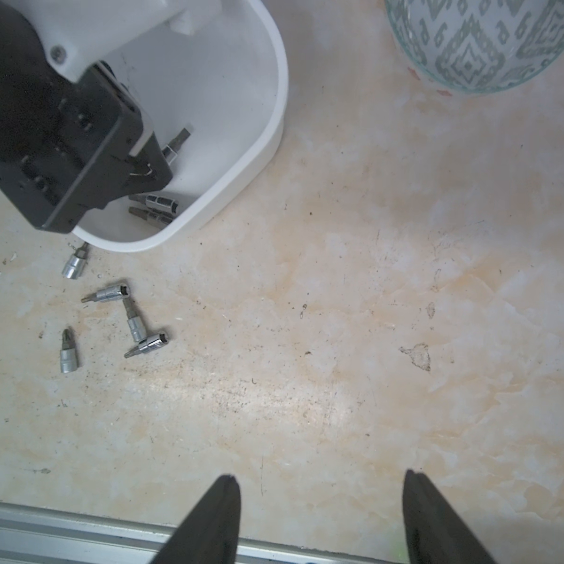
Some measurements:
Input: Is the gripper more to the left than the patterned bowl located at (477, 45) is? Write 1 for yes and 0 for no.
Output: 1
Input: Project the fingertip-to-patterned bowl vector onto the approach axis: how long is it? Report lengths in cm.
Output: 21 cm
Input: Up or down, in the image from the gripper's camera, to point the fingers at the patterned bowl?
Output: up
